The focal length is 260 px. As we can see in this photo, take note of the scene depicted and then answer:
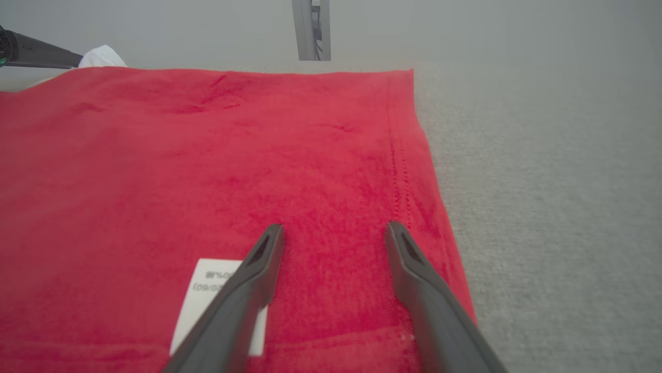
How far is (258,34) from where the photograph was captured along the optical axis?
513 mm

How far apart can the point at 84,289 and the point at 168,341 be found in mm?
42

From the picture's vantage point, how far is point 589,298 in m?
0.081

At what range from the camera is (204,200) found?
114 millimetres

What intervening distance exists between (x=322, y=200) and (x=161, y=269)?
0.221ft

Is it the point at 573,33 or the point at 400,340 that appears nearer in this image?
the point at 400,340

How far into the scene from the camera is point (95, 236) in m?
0.102

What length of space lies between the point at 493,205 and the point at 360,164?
62mm

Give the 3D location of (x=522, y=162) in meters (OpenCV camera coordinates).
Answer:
(0.098, -0.022, 0.129)

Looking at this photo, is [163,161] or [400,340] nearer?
[400,340]

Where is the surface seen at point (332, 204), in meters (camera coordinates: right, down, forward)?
(0.001, -0.001, 0.111)

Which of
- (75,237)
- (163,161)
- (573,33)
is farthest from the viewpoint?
(573,33)

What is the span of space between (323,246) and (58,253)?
0.105m

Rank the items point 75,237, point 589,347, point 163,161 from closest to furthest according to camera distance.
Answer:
point 589,347, point 75,237, point 163,161

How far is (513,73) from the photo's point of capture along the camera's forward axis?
22.3 centimetres

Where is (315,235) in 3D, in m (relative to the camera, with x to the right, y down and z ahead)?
(-0.006, 0.011, 0.102)

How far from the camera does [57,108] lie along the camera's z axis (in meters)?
0.163

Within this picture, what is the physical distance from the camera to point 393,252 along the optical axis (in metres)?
0.090

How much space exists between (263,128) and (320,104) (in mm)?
41

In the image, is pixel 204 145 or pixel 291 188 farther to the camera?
pixel 204 145

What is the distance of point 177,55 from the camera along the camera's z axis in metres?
0.555

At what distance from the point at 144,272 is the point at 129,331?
0.021 metres

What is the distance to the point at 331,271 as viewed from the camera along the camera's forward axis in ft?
0.302
